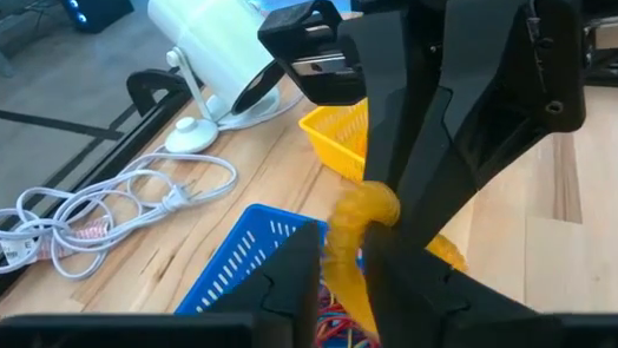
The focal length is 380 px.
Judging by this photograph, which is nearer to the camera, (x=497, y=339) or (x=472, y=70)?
(x=497, y=339)

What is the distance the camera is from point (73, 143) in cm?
210.3

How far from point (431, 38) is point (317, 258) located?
9.6cm

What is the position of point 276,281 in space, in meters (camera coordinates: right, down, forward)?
(-0.006, 0.019, 0.069)

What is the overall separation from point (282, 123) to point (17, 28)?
3.992 metres

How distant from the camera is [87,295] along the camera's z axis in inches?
13.78

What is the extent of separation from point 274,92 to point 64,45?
3.408 meters

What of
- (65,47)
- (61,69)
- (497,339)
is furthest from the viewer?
(65,47)

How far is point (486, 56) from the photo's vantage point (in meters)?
0.104

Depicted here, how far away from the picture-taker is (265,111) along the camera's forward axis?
0.499 meters

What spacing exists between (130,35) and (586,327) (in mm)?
3547

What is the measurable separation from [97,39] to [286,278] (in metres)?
3.664

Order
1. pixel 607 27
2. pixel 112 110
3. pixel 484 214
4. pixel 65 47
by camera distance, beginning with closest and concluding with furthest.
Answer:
pixel 607 27
pixel 484 214
pixel 112 110
pixel 65 47

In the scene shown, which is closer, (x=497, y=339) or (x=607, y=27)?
(x=497, y=339)

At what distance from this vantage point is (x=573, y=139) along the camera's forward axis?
0.390 meters

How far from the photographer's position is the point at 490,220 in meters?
0.340

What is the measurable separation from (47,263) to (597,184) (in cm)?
53.5

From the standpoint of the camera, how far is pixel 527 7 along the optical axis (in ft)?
0.322

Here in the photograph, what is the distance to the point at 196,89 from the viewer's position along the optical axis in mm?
456

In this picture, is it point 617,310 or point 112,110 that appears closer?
point 617,310

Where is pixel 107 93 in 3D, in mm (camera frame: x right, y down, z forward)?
(-1289, -515, 2435)

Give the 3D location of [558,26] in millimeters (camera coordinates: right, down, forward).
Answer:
(66, -39, 100)

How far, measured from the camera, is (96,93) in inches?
96.87
